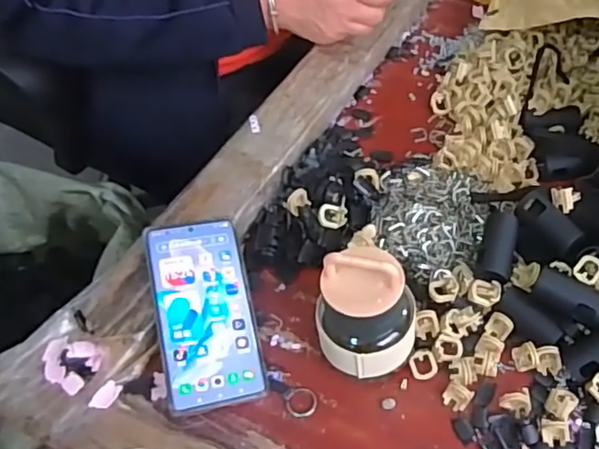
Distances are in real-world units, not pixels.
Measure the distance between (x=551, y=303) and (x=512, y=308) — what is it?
3.8 cm

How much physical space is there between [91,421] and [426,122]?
1.449ft

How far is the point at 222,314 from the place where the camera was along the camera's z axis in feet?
1.693

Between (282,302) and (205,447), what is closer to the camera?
(205,447)

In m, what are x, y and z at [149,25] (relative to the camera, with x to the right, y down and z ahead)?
(-0.134, -0.188, 0.632)

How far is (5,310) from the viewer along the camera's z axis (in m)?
0.936

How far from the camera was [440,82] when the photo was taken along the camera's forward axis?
2.288ft

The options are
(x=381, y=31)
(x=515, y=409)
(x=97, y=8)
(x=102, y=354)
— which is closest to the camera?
(x=515, y=409)

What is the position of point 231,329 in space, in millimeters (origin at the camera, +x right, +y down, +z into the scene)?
(-53, 89, 511)

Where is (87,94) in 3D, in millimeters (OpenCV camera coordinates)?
(-232, -144, 764)

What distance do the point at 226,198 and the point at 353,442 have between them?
25.7cm

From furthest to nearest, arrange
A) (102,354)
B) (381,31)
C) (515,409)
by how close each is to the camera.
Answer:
(381,31) → (102,354) → (515,409)

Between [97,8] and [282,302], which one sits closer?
[282,302]

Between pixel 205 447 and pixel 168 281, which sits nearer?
pixel 205 447

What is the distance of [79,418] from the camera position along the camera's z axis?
0.489 meters

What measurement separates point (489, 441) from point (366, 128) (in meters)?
0.371

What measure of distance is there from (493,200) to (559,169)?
3.31 inches

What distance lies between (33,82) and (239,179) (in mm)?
282

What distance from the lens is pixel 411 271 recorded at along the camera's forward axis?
1.739 ft

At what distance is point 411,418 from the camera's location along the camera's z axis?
1.514 ft

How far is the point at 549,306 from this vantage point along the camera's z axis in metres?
0.453

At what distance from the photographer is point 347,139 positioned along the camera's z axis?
25.93 inches

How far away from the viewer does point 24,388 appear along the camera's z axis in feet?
1.659
